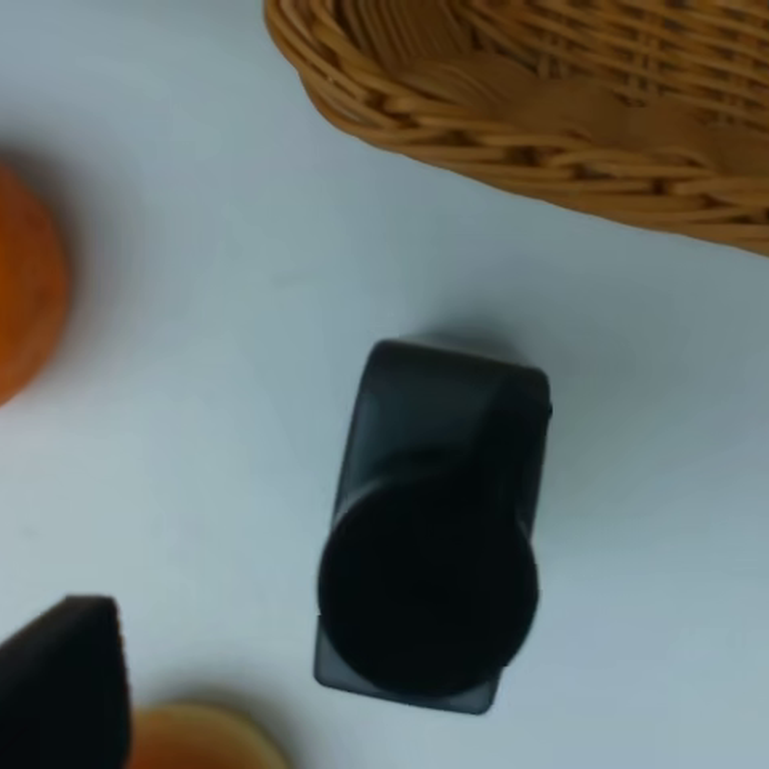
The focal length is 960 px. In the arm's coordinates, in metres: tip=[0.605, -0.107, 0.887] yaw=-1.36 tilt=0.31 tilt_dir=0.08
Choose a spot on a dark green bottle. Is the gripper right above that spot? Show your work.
Dark green bottle: pixel (431, 531)
Going straight down, the gripper lands at: (474, 589)
Error right in the picture ≈ -0.006 m
Error up in the picture ≈ 0.009 m
Picture right, in the arm's axes = (cos(yaw), sin(yaw)) = (cos(-1.36), sin(-1.36)) = (0.209, -0.978)
Picture up, in the arm's axes = (-sin(yaw), cos(yaw)) = (0.978, 0.209)
Move = error right · picture right + error up · picture up = -0.006 · (0.209, -0.978) + 0.009 · (0.978, 0.209) = (0.008, 0.008) m
Goal = tip + move = (0.605, -0.107) + (0.008, 0.008) = (0.613, -0.099) m
Distance to move = √(0.008² + 0.008²) = 0.011 m
Lined up (within 0.02 m)? 0.011 < 0.02, so yes
